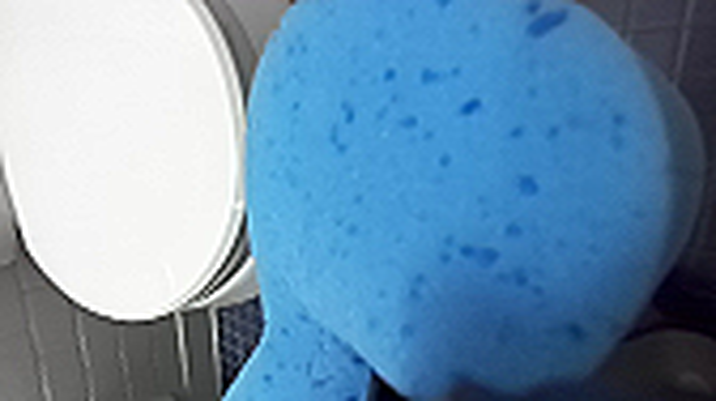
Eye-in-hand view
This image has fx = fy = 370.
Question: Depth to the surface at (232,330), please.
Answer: The depth is 42.5 in.

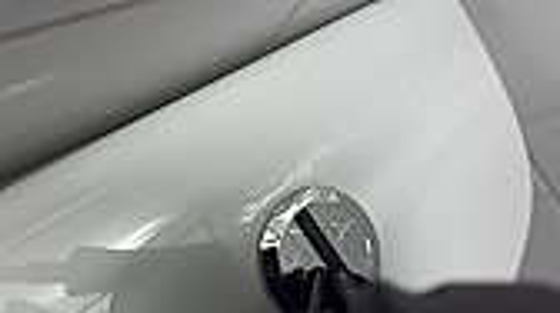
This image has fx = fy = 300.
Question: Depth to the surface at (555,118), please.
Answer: The depth is 9.7 in.

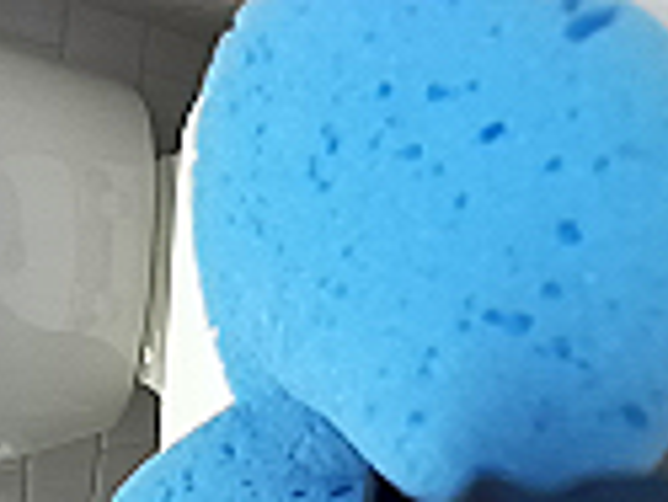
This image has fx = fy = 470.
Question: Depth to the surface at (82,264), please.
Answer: The depth is 15.8 in.

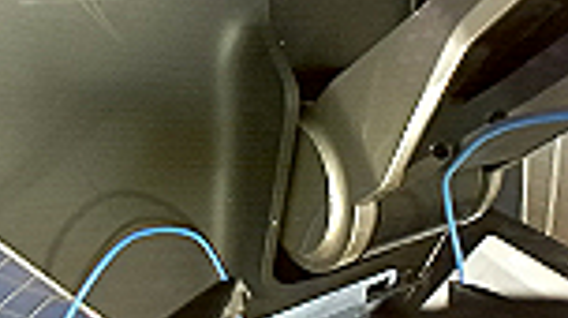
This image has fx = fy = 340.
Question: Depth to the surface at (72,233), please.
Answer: The depth is 8.1 in.

